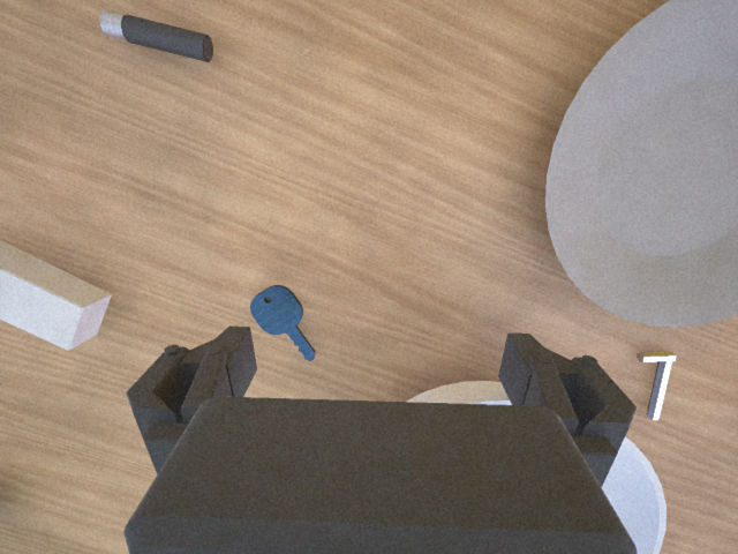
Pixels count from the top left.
[INFO] lens-to-point at [215, 212] distance: 17.7 cm
[INFO] farther item, the battery at pixel [156, 35] vs the block at pixel [49, 299]: The block
[INFO] depth of the plate at pixel [654, 171]: 16.4 cm
[INFO] shallower of the hex key at pixel [659, 379] and the point at [31, 83]: The point at [31, 83]
[INFO] farthest of the point at [240, 74] and the point at [737, 434]: The point at [737, 434]
[INFO] farther of the point at [552, 275] and the point at [118, 407]: The point at [118, 407]
[INFO] depth reading for the point at [487, 256]: 18.2 cm
